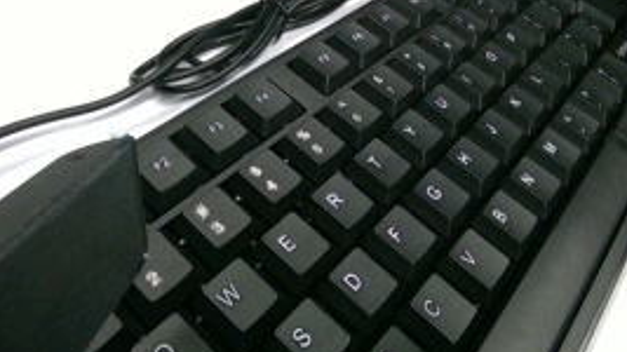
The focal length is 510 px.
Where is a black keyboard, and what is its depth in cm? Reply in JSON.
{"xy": [393, 186], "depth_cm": 15.1}
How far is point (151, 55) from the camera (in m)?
0.195
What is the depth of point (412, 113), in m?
0.170
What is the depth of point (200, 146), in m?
0.146
